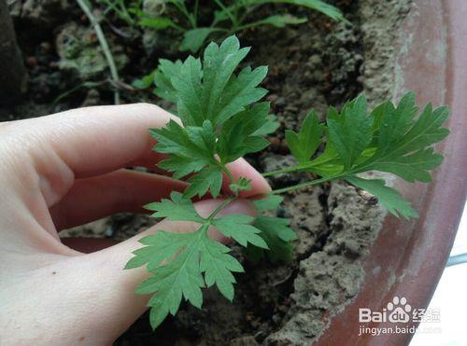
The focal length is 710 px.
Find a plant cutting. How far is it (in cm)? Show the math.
Pixel: (244, 131)
Opposite edges: (126, 266), (443, 106)
Size in pixels = √((443 - 126)² + (266 - 106)²) = 355 px
Real size ≈ 12.3 cm
Depth = focal length × real size / size in pixels = 710 × 12.3 / 355 = 24.6 cm
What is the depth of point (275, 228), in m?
0.273
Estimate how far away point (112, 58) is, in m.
0.346
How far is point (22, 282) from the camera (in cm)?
22.3
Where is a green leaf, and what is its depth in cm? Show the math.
Pixel: (187, 267)
Opposite edges: (136, 292), (256, 230)
Size in pixels = √((256 - 136)² + (292 - 230)²) = 135 px
Real size ≈ 4.4 cm
Depth = focal length × real size / size in pixels = 710 × 4.4 / 135 = 23.1 cm
